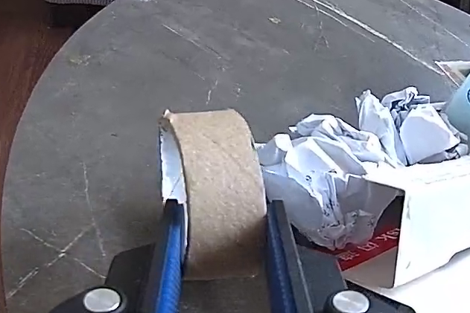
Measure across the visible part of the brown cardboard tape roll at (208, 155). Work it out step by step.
True size ≈ 4.6 cm
Edges: (208, 112), (219, 278)
Size in pixels = sqrt((219 - 208)^2 + (278 - 112)^2) = 166 px
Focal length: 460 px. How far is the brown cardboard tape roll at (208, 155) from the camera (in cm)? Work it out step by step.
Distance from the camera = focal length * true size / size in pixels = 460 * 4.6 / 166 = 12.7 cm
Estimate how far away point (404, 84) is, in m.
0.272
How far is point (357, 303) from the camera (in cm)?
7.7
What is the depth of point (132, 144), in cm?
18.6
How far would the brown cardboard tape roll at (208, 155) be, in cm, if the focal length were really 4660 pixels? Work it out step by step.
Distance from the camera = focal length * true size / size in pixels = 4660 * 4.6 / 166 = 129.1 cm
